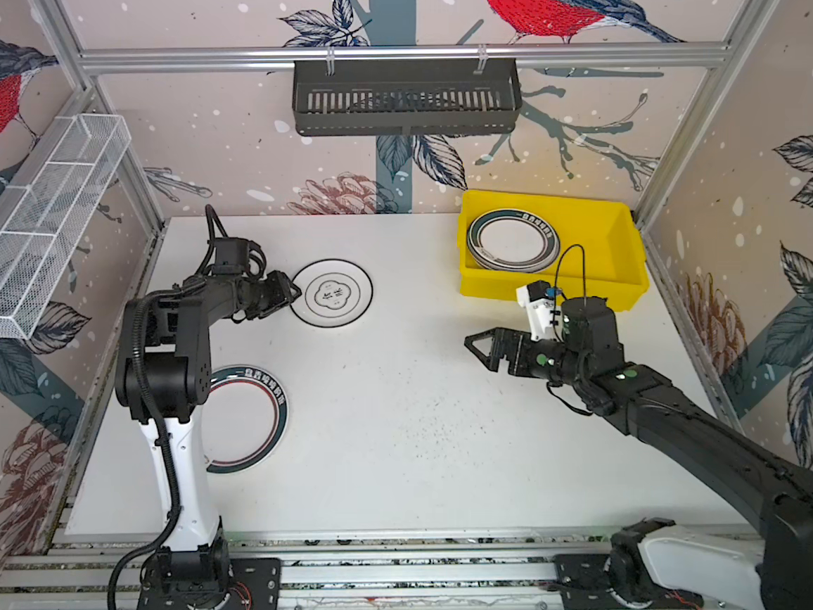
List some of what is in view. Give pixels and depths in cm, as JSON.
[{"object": "black hanging wire basket", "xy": [349, 99], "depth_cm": 110.4}, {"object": "aluminium rail frame", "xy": [470, 577], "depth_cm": 76.5}, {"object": "white wire mesh shelf", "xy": [4, 295], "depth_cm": 71.2}]
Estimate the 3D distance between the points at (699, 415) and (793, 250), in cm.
46.0
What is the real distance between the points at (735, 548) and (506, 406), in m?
0.43
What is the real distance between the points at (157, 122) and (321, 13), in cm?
42.9
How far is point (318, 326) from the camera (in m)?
1.04
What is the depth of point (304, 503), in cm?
82.8
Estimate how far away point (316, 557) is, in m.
0.78
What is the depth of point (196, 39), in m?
0.95
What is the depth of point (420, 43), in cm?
98.4
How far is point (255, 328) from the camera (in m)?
1.01
